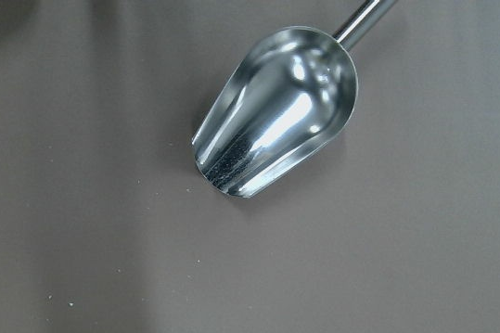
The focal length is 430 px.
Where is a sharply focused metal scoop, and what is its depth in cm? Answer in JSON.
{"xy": [276, 112], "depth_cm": 35.2}
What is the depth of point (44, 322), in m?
0.380
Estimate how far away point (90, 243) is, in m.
0.379
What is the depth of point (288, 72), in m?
0.351
